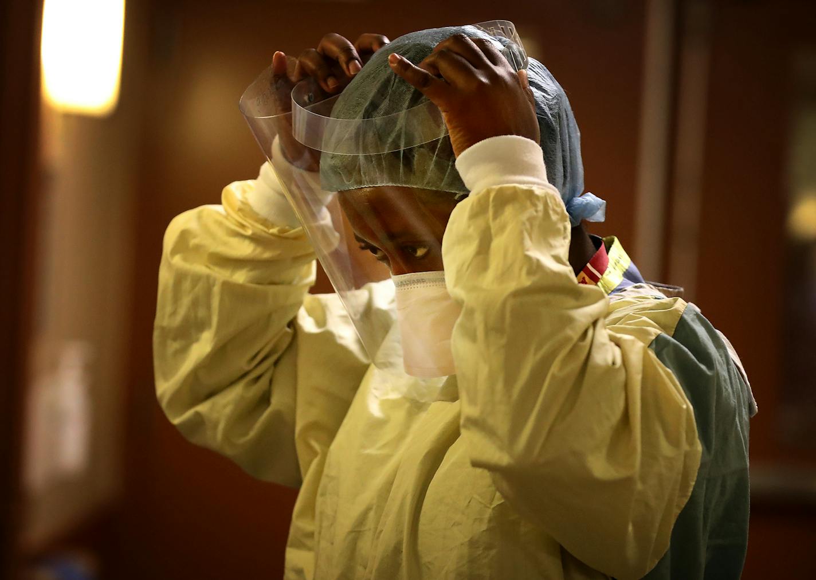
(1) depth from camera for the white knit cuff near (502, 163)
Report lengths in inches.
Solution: ~37.8in
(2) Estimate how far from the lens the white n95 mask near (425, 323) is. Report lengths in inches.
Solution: ~43.8in
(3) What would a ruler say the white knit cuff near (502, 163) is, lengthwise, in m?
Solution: ~0.070m
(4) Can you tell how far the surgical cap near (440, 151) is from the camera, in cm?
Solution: ~104.7cm
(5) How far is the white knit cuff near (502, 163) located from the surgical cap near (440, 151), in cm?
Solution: ~10.1cm
